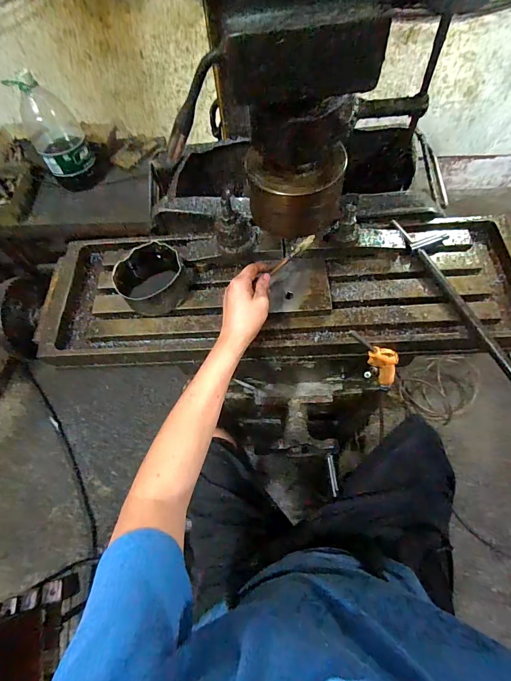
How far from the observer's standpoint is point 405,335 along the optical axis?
1.726 feet

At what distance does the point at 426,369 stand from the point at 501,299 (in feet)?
2.682

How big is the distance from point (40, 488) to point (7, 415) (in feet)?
1.160

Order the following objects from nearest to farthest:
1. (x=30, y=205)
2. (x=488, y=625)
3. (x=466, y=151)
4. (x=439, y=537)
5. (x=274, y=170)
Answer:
(x=274, y=170)
(x=439, y=537)
(x=488, y=625)
(x=30, y=205)
(x=466, y=151)

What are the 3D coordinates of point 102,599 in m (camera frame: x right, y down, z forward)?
(-0.113, 0.191, 0.254)

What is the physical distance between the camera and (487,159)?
1.665 m

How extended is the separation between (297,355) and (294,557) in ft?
1.068

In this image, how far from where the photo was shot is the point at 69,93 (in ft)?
4.693

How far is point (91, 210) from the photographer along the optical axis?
1.382 metres

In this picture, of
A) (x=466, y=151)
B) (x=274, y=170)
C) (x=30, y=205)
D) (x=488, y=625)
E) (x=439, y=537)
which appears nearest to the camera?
(x=274, y=170)

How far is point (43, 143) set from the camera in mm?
1236

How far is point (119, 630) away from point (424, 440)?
577 millimetres

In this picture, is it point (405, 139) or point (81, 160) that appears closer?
point (405, 139)

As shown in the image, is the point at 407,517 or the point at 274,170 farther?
the point at 407,517

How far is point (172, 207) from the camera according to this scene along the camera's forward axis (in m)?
0.650

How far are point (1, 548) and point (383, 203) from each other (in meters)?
1.635

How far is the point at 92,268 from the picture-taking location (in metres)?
0.664

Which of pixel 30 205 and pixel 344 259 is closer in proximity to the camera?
pixel 344 259

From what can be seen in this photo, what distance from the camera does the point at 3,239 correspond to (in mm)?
1421

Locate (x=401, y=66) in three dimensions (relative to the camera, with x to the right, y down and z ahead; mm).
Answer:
(564, -1057, 1324)

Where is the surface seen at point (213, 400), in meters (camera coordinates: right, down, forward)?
(-0.050, 0.072, 0.415)

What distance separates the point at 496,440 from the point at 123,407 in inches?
60.20

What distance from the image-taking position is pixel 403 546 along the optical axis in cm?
53.4
